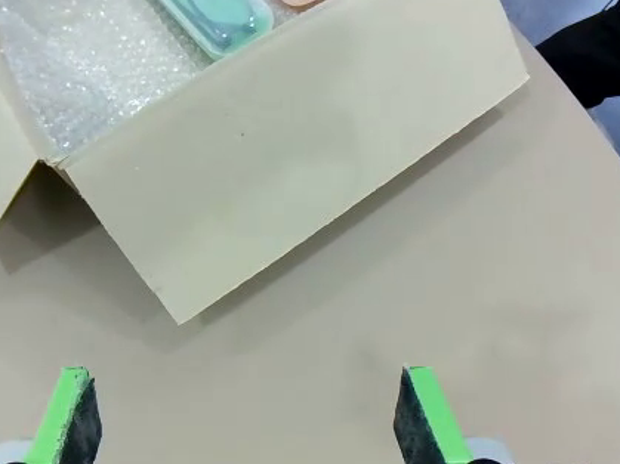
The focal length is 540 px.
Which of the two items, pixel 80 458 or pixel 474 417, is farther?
pixel 474 417

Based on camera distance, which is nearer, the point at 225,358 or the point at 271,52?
the point at 271,52

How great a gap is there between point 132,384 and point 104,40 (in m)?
0.274

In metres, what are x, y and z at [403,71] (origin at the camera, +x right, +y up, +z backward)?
(0.065, 0.112, -0.360)

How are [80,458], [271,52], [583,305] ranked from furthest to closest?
[583,305] → [271,52] → [80,458]

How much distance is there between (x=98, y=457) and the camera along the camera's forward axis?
1.132ft

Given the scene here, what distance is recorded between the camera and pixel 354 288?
39.1 cm

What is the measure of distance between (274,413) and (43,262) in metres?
0.205

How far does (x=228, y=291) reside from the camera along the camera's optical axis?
34.6 cm

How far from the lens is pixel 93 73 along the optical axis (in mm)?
392

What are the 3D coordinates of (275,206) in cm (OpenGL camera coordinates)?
(-2.2, 1.7, -34.6)

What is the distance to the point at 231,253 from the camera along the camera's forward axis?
342mm

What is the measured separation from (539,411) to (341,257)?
0.668 ft

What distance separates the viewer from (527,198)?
1.387ft

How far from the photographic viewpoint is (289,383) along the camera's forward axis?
372 millimetres

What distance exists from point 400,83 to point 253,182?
12.5 cm

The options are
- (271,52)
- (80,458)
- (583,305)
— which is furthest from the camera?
(583,305)

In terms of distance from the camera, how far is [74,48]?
395mm

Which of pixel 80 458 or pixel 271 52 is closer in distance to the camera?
pixel 80 458

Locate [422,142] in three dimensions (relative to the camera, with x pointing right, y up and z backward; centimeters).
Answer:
(8.1, 6.5, -37.9)

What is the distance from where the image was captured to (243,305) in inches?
14.95

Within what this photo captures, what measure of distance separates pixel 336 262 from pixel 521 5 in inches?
55.32

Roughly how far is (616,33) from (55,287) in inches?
37.22
